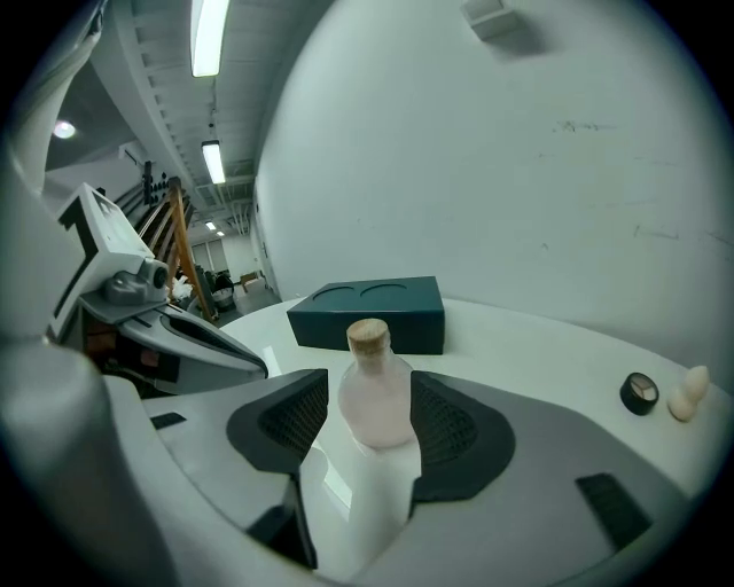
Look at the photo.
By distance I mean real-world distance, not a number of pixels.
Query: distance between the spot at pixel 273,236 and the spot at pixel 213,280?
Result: ~290 centimeters
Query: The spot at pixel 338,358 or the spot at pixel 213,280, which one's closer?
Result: That's the spot at pixel 338,358.
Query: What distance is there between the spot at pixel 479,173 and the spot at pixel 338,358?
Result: Roughly 41 centimeters.
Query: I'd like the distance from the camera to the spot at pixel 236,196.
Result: The camera is 322 centimeters from the spot at pixel 236,196.
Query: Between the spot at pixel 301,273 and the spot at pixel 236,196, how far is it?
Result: Estimated: 377 centimeters.
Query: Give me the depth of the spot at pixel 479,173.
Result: It's roughly 25 centimeters from the lens.
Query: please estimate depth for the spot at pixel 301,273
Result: It's about 136 centimeters away.
